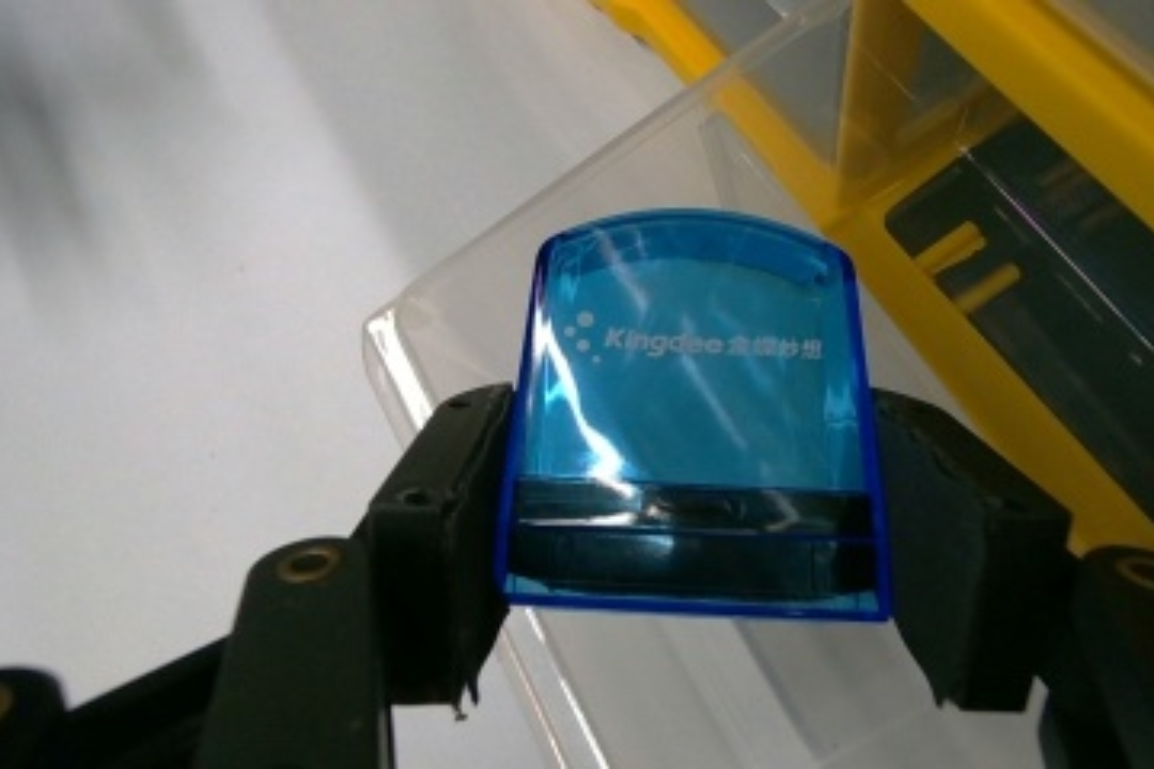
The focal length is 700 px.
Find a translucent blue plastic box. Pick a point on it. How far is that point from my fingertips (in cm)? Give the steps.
Where the fingertips would meet: at (669, 425), depth ~ 11.2 cm
Translucent blue plastic box: at (690, 434), depth ~ 8.5 cm
Ahead = object depth - fingertip depth = 8.5 - 11.2 = -2.7 cm
Right of the fingertips ~ 0.0 cm
Down from the fingertips ~ 0.0 cm
Straight-line distance = sqrt(ahead**2 + right**2 + down**2) = sqrt((-2.7)**2 + 0.0**2 + 0.0**2) = 2.7 cm
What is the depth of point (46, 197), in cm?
31.0
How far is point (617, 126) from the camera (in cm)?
24.7
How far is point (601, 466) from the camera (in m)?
0.084
